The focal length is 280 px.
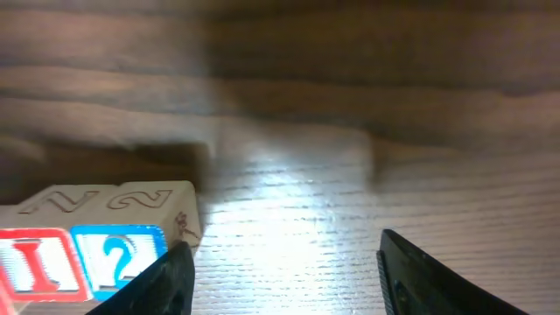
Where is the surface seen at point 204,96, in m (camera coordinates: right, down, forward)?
(-0.026, -0.021, 0.100)

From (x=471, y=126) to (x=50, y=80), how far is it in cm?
15.1

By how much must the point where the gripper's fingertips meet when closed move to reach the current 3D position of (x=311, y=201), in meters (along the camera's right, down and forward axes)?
(0.014, -0.017, 0.019)

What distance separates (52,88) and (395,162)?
12.8 cm

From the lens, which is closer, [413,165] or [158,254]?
[158,254]

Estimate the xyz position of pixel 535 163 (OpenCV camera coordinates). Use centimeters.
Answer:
(9.7, 0.3, 10.5)

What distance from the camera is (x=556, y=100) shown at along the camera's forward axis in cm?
9.7

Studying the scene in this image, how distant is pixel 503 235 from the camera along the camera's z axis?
4.60 inches

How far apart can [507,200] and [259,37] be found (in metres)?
0.114

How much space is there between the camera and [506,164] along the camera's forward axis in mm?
106

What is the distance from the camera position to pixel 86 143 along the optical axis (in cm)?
10.7

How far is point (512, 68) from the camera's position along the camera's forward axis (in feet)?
0.309

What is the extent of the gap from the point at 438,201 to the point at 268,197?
0.068m

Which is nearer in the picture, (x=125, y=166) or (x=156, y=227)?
(x=156, y=227)

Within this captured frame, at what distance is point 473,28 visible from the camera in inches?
3.56

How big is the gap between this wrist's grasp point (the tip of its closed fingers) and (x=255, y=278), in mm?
40

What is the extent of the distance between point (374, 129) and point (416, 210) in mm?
39

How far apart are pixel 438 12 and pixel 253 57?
0.061 meters

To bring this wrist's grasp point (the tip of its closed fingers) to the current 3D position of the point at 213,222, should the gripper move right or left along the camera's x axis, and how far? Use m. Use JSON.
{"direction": "left", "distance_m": 0.026}

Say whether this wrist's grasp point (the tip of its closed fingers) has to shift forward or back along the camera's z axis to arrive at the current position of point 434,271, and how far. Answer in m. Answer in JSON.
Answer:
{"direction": "back", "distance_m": 0.029}

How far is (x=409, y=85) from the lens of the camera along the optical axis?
0.097 meters

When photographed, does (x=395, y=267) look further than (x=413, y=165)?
No

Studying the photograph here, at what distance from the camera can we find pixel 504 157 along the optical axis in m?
0.105

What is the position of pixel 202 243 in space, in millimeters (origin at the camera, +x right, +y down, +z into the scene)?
(-32, 38, 122)

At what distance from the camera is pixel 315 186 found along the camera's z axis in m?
0.111
